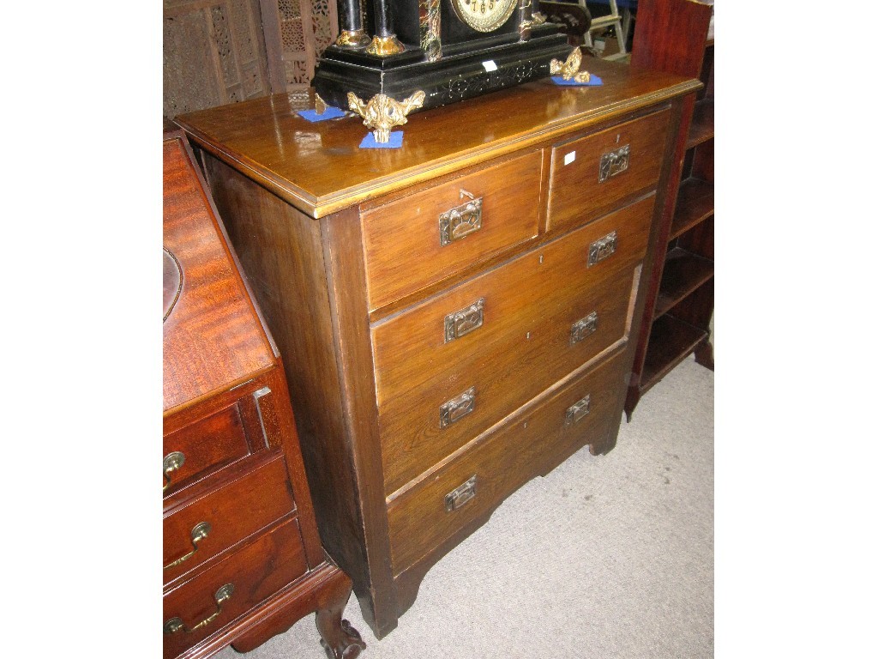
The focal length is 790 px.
Edge to edge, how wide is the chest of drawers at (445, 298) (feet)?
3.6 feet
